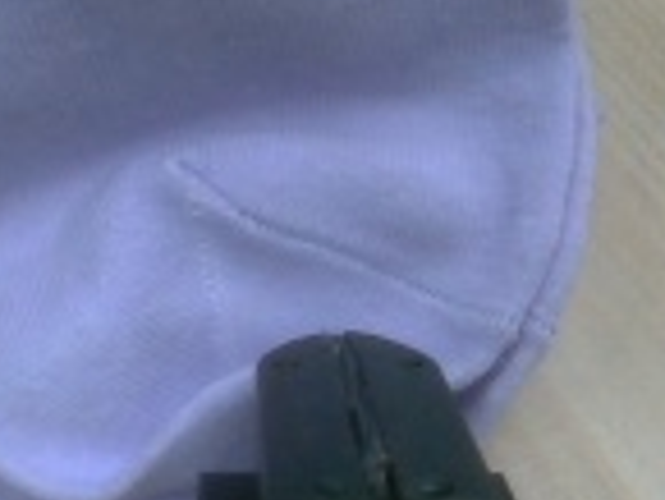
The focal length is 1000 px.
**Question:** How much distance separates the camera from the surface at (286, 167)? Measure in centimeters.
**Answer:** The camera is 11.9 cm from the surface at (286, 167).

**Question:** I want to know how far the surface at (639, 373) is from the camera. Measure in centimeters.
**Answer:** Its depth is about 13.4 cm.

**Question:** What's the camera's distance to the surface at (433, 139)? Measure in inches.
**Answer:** The surface at (433, 139) sits about 4.8 in away.

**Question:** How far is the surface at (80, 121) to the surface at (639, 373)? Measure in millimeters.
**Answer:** It comes to 79 mm.

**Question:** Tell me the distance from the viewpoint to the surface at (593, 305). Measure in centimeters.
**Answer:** About 13.8 cm.

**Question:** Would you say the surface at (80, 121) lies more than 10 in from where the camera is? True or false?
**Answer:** false

